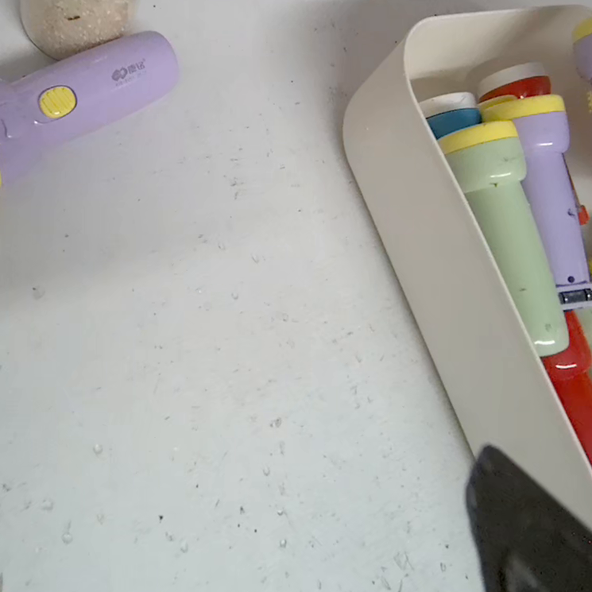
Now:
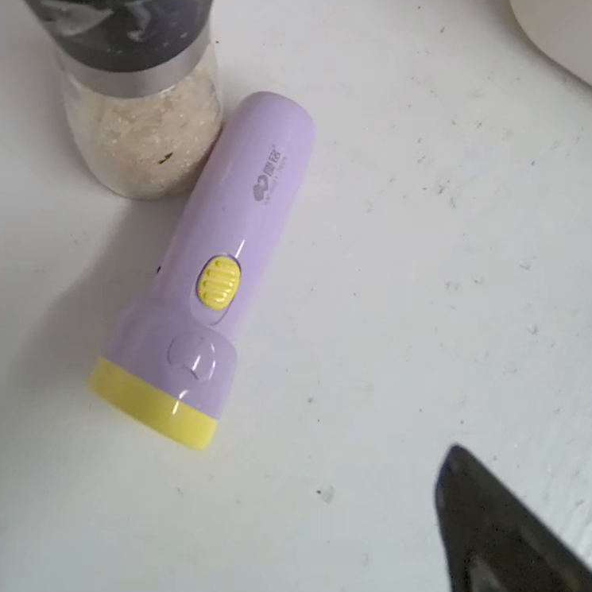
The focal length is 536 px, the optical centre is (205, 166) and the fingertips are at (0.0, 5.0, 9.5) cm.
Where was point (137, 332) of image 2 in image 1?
out of view
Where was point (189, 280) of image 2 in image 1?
[39, 87]
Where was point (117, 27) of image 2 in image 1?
out of view
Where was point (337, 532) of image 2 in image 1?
[28, 318]
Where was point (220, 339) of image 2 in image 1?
[38, 135]
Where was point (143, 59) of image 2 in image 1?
out of view
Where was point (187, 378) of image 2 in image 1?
[4, 136]
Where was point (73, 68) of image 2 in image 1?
out of view
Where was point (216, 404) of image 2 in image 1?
[11, 169]
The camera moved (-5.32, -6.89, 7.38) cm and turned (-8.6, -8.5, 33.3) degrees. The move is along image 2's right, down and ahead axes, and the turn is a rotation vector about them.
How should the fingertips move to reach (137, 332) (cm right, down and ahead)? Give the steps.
In image 1: out of view, so can't triangulate
Estimated depth ≈ 17.2 cm
Right of the camera ≈ -2.2 cm
Down from the camera ≈ 5.0 cm
From the fingertips = (right, down, depth) − fingertips = (-2.2, 5.0, 17.2) − (0.0, 5.0, 9.5) = (-2.2, 0.0, 7.7) cm
If I closed now, would that point be between the fingertips? no
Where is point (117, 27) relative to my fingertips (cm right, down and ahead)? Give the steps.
In image 1: out of view, so can't triangulate
Estimated depth ≈ 12.3 cm
Right of the camera ≈ -2.0 cm
Down from the camera ≈ -3.0 cm
From the fingertips = (right, down, depth) − fingertips = (-2.0, -3.0, 12.3) − (0.0, 5.0, 9.5) = (-2.0, -8.0, 2.8) cm
If I closed now, would that point be between the fingertips? no
